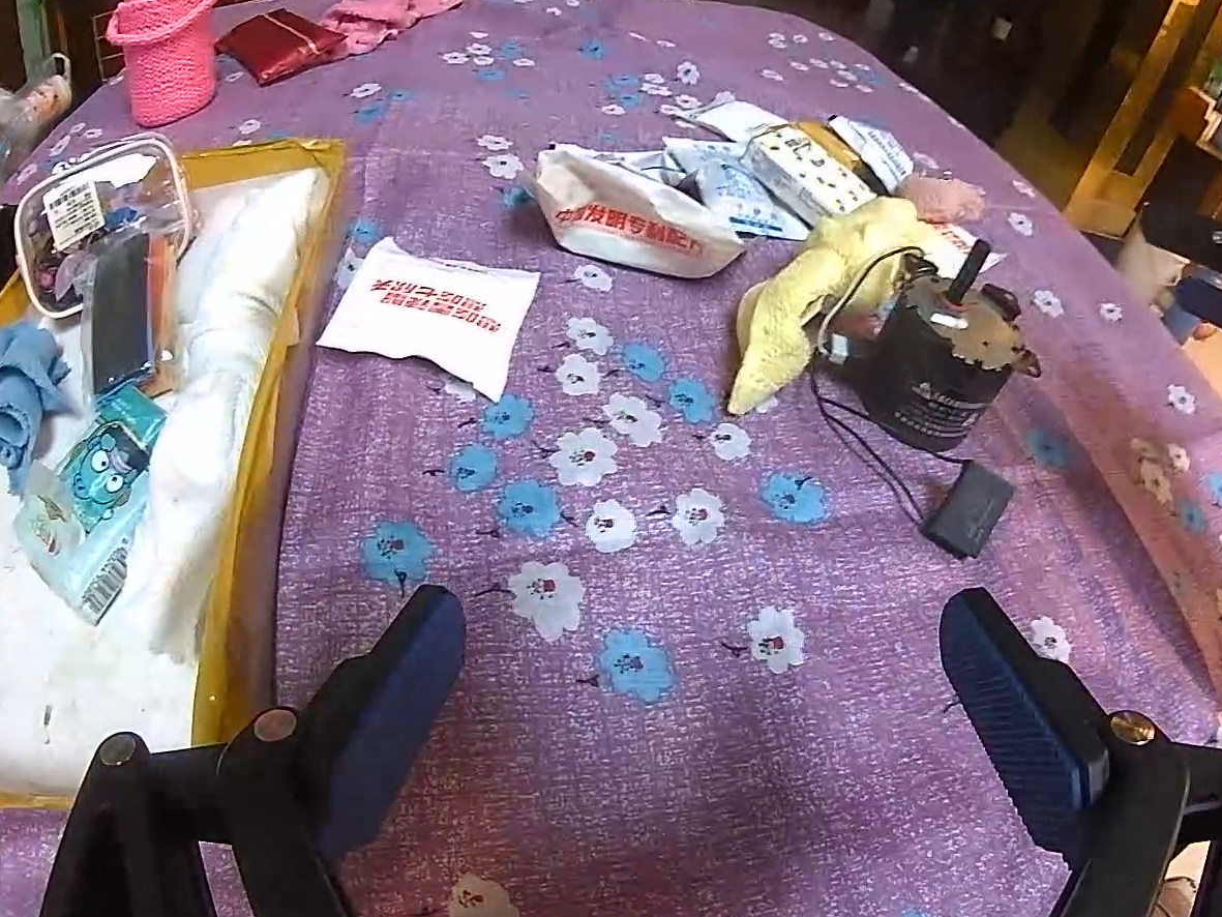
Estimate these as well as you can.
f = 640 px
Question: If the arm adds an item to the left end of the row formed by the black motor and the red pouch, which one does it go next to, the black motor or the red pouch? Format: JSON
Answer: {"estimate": "the red pouch"}

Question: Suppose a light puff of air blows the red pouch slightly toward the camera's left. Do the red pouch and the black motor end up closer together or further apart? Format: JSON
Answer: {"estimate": "further apart"}

